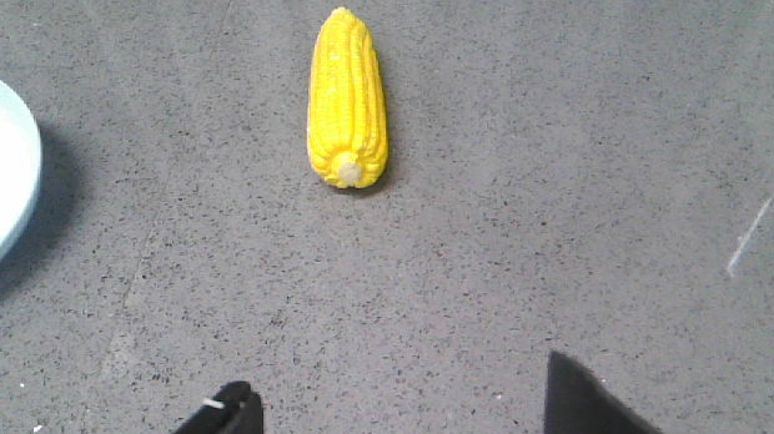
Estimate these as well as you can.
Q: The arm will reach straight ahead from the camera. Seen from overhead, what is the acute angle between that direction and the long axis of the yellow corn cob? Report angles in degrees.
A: About 3°
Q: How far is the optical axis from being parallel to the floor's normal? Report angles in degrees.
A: About 42°
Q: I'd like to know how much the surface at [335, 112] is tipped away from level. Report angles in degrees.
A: About 5°
